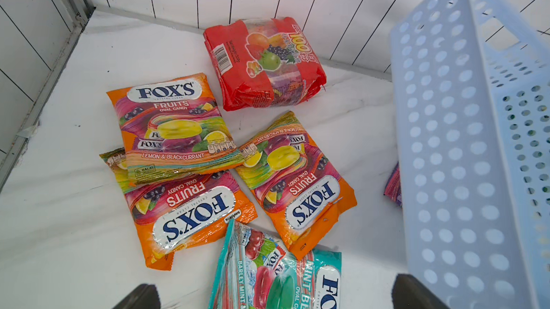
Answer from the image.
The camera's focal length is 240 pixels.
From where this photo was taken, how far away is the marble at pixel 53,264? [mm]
252 millimeters

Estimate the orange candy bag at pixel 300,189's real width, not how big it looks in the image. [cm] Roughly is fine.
16 centimeters

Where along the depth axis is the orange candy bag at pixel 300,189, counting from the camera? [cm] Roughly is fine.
32 centimeters

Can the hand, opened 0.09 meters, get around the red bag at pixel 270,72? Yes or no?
no

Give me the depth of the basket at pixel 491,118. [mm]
159 millimeters

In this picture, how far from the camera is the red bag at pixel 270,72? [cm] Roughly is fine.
34 centimeters

